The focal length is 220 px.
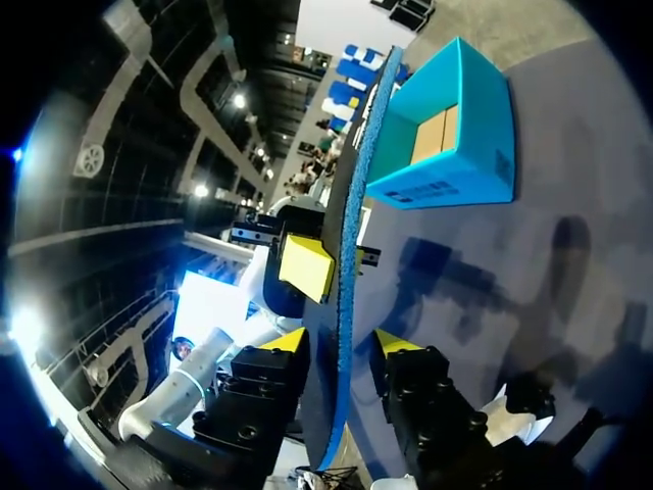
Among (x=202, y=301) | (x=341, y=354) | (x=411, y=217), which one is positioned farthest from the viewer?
(x=202, y=301)

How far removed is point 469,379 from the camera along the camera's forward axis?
0.233 m

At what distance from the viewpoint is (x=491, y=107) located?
0.216 metres

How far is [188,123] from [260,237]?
6.169 meters

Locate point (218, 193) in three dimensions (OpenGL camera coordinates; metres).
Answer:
(-4.001, 1.893, -6.074)

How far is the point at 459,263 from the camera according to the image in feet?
1.100

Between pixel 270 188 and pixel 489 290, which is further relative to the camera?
pixel 270 188

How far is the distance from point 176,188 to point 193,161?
906 mm

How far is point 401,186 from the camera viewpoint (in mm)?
391

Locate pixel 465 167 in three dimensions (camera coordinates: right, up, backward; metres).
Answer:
(0.159, 0.106, -0.226)

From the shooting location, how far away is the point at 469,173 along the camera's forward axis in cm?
23.4

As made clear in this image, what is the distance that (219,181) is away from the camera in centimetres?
595.2

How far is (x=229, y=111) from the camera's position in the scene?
16.178 feet

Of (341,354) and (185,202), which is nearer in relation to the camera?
(341,354)

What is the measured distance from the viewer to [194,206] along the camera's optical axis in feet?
17.368

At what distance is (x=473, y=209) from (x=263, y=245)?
0.345m

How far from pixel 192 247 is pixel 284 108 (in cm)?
572.0

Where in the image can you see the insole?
(352, 204)
